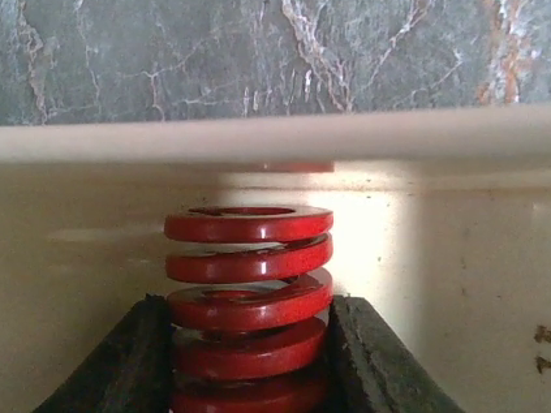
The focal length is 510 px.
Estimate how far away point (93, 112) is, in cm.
12.5
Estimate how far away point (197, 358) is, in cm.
8.0
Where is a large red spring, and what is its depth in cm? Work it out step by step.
Pixel: (252, 383)
Edge pixels: (176, 341), (322, 341)
Size in pixels = 322 − 176 = 146 px
Physical size ≈ 2.4 cm
Depth = focal length × physical size ÷ size in pixels = 510 × 2.4 ÷ 146 = 8.4 cm
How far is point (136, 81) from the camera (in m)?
0.121
